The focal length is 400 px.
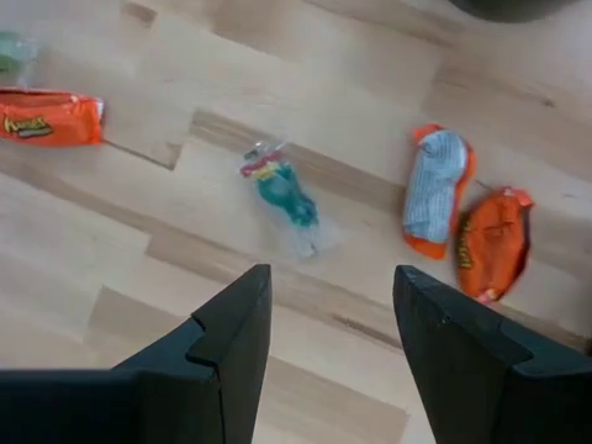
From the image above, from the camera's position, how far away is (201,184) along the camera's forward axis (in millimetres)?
252

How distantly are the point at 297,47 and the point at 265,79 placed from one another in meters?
0.027

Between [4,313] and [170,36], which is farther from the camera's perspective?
[4,313]

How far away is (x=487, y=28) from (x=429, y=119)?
0.061 metres

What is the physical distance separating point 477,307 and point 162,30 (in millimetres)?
244

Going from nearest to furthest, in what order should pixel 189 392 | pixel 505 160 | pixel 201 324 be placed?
1. pixel 189 392
2. pixel 201 324
3. pixel 505 160

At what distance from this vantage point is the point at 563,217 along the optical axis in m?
0.235

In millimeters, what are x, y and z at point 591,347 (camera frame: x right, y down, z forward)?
(181, 77, 240)

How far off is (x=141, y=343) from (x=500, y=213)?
0.238 meters

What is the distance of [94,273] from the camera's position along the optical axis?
0.868 ft

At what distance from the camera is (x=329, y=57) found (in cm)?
23.8

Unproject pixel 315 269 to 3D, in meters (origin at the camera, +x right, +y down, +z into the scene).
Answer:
(0.012, 0.030, 0.251)

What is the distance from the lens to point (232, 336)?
0.068m

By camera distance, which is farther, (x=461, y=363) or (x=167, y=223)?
(x=167, y=223)

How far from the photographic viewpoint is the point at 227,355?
0.062m

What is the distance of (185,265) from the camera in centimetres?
25.8

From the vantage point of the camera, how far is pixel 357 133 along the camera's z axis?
24.1 centimetres
